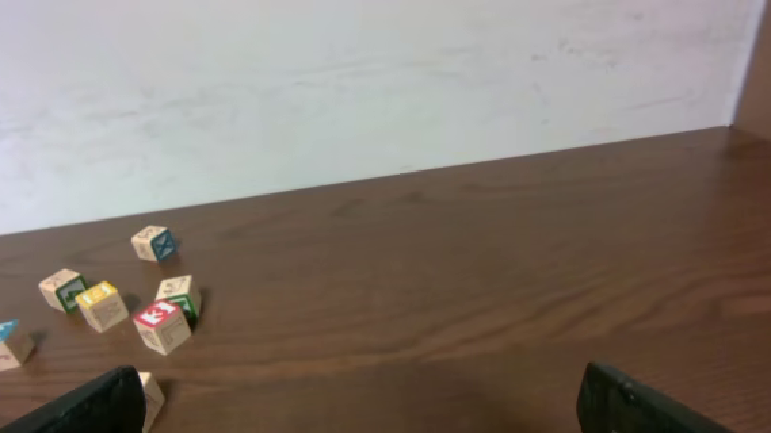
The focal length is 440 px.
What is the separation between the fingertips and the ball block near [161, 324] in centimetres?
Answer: 30.0 centimetres
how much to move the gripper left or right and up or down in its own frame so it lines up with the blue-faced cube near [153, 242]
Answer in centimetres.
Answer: Left 22.0 centimetres; down 12.9 centimetres
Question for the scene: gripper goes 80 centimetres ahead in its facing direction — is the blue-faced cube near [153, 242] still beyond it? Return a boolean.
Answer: False
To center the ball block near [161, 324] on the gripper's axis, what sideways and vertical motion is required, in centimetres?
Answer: Left 15.4 centimetres; down 13.5 centimetres
